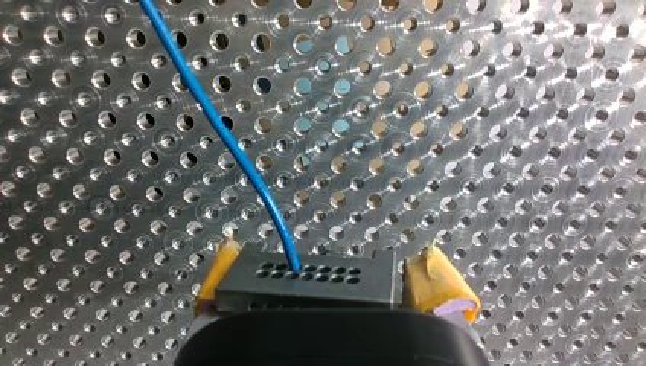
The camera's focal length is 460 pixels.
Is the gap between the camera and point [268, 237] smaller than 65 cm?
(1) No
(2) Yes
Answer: (2)
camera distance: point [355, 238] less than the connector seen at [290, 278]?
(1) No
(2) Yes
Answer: (1)
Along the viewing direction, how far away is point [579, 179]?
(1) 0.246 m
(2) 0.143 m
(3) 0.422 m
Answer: (1)
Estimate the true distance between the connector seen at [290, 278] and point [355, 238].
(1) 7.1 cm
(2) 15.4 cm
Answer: (2)
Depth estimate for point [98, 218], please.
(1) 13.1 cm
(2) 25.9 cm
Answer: (2)
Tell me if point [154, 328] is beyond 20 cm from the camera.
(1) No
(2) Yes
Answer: (2)
